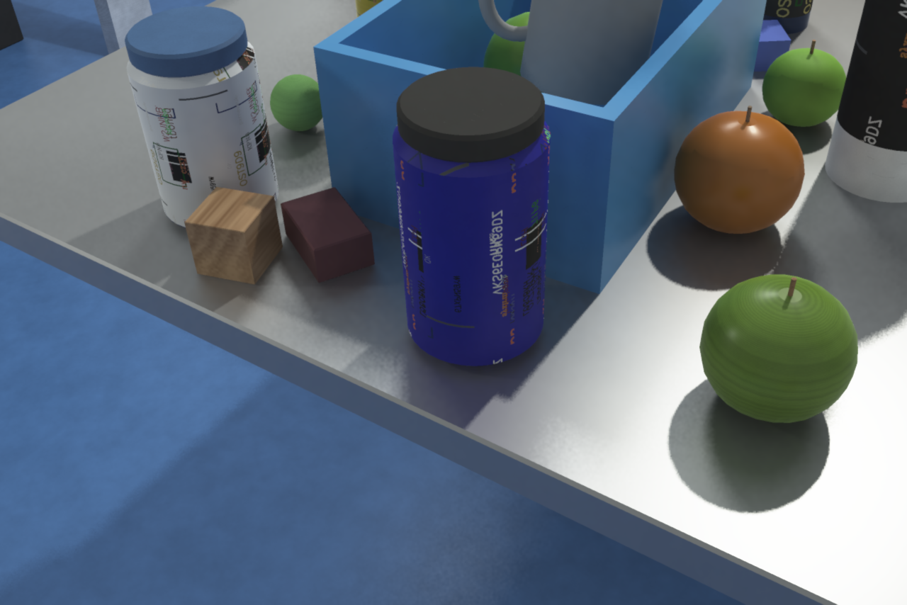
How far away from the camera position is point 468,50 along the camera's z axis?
29.90 inches

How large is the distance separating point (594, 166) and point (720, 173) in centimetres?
9.9

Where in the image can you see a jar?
(472, 212)

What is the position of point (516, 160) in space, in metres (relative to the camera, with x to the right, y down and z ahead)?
(0.031, -0.069, 0.474)

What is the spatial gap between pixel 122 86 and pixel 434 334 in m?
0.443

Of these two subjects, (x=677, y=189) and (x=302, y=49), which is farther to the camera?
(x=302, y=49)

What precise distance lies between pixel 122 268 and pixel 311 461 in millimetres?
974

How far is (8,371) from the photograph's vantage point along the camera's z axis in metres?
1.755

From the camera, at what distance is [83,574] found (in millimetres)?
1421

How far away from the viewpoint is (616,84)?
635 mm

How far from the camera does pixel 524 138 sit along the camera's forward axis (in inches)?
18.53

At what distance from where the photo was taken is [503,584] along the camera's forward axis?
138.6 cm

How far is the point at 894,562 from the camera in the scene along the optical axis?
449 mm

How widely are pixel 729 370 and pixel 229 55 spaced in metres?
0.346

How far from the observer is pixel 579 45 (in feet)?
2.031

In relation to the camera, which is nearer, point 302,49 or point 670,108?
point 670,108

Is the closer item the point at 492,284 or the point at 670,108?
the point at 492,284

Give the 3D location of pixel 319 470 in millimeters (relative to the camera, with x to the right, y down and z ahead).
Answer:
(-213, 266, 1556)
